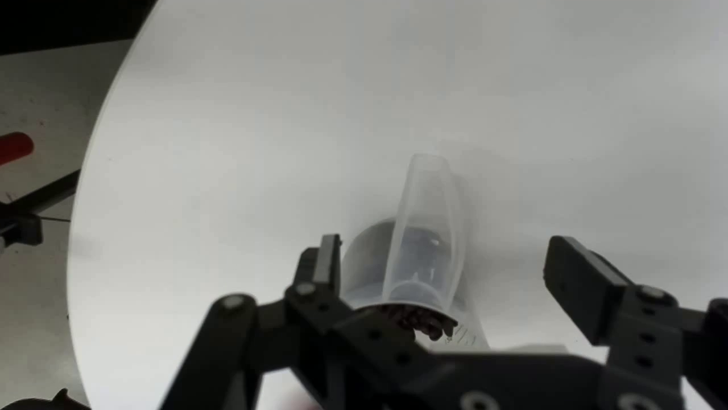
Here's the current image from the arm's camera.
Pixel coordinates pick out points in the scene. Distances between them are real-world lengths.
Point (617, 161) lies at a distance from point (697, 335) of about 13.0 centimeters.
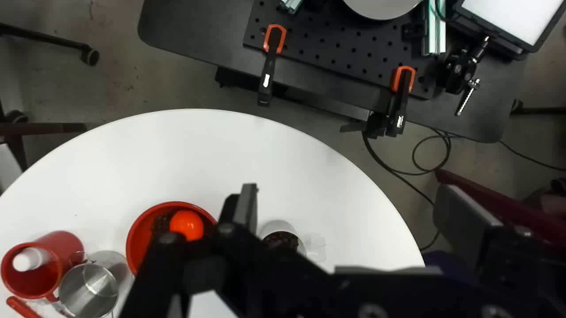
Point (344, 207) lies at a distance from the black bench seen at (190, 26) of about 40.8 centimeters.
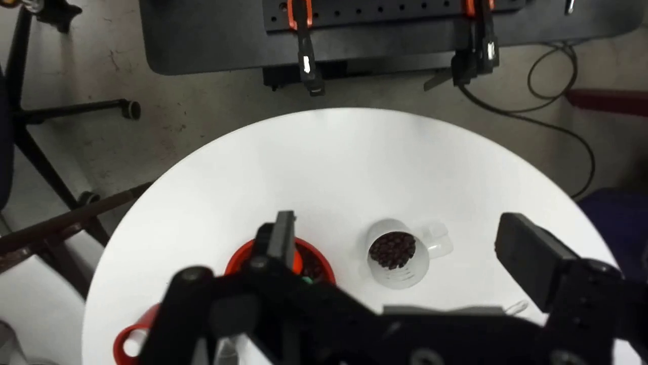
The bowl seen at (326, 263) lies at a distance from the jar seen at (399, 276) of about 12.4 centimeters.
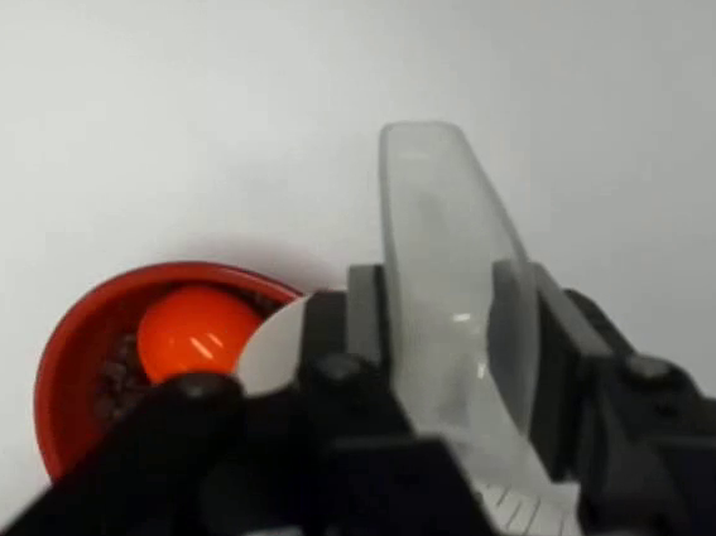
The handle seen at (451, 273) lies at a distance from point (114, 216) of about 29.0 centimeters.
